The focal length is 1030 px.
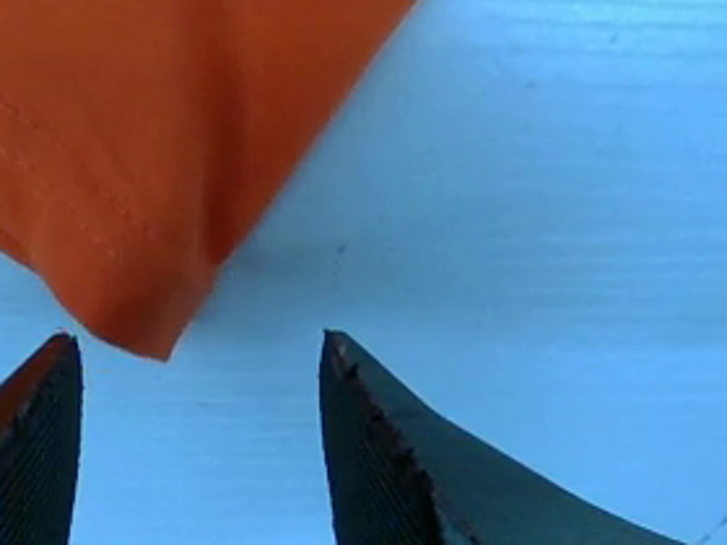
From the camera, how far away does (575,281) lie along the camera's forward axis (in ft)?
0.561

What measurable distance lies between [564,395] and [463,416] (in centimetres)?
1.7

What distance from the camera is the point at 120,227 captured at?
0.158 m

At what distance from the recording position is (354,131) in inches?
6.15

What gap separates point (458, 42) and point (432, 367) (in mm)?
58

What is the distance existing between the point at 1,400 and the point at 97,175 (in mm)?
50

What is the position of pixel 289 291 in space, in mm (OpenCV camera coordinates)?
(-13, 3, 171)

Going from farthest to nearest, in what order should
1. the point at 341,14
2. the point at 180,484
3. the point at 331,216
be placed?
the point at 180,484
the point at 331,216
the point at 341,14

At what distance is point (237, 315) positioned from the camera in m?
0.173

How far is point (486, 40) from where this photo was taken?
0.149 m

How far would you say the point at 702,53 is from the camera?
15.1 cm

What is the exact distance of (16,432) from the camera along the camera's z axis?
103mm

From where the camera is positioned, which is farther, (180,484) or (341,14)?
(180,484)

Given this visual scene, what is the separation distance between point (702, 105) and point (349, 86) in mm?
51

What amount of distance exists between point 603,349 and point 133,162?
0.084 meters

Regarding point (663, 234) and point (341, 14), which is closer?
point (341, 14)

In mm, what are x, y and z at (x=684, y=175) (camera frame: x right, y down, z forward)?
(48, -15, 162)

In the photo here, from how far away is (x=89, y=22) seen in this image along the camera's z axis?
143 mm

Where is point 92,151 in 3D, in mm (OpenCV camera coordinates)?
(-42, -19, 153)

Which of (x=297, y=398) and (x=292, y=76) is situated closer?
(x=292, y=76)

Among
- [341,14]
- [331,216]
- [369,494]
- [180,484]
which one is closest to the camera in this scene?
[369,494]

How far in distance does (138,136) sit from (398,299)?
0.167 feet

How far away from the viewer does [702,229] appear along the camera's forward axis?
0.547 feet
